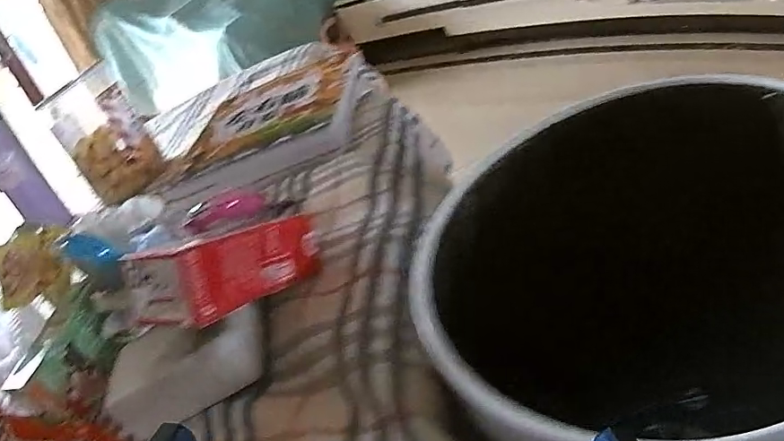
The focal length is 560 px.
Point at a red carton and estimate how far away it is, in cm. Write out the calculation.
Location: (200, 281)
Edge pixels: (213, 234), (233, 311)
Size in the image = √((233 − 213)² + (311 − 234)²) = 80 px
Actual size ≈ 3.3 cm
Distance = focal length × actual size ÷ size in the image = 560 × 3.3 ÷ 80 = 23.1 cm
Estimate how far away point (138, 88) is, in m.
2.221
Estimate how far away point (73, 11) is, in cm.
206.4
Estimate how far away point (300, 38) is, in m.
1.922
